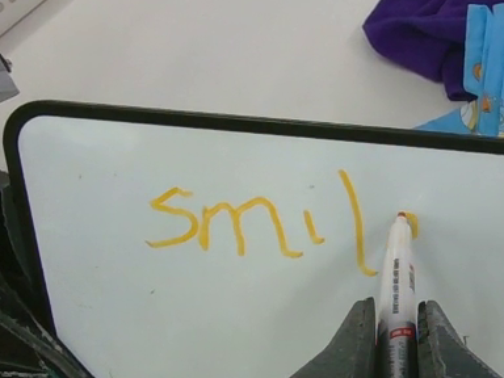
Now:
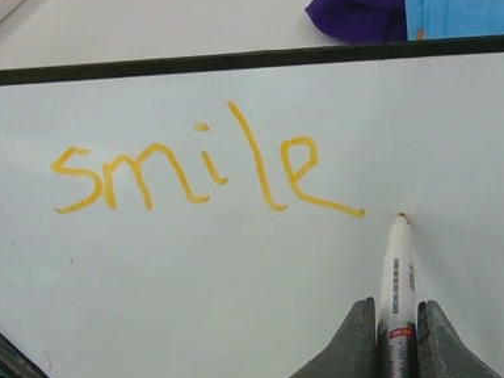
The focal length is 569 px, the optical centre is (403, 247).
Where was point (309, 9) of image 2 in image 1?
[365, 27]
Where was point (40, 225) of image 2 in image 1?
[128, 254]
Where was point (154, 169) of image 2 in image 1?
[253, 220]
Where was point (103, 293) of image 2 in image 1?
[180, 324]
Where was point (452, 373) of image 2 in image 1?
on the gripper
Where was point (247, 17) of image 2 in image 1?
[300, 24]
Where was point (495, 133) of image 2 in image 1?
out of view
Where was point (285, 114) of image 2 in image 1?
[392, 186]
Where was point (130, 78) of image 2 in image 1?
[244, 132]
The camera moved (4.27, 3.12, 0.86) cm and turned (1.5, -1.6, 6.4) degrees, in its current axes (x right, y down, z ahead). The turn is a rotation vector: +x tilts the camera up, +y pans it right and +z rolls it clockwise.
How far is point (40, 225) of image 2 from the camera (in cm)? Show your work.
Match in image 1: (128, 254)
Lens distortion: small
Corrected for the turn = (128, 254) rotated by (-1.5, 1.6, -6.4) degrees = (150, 298)
Parallax in x = 150 - 40 = 110 px
Pixels from centre = 150 - 403 = -253 px
Depth = (focal length * move right - pixels from centre * move ahead) / parallax = (569 * 4.27 - (-253) * 0.86) / 110 = (2429.63 - (-217.58)) / 110 = 2647.21 / 110 = 24.1 cm
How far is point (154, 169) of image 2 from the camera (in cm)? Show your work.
Match in image 1: (253, 220)
Lens distortion: small
Corrected for the turn = (253, 220) rotated by (-1.5, 1.6, -6.4) degrees = (269, 251)
Parallax in x = 269 - 154 = 115 px
Pixels from centre = 269 - 403 = -134 px
Depth = (focal length * move right - pixels from centre * move ahead) / parallax = (569 * 4.27 - (-134) * 0.86) / 115 = (2429.63 - (-115.24)) / 115 = 2544.87 / 115 = 22.1 cm
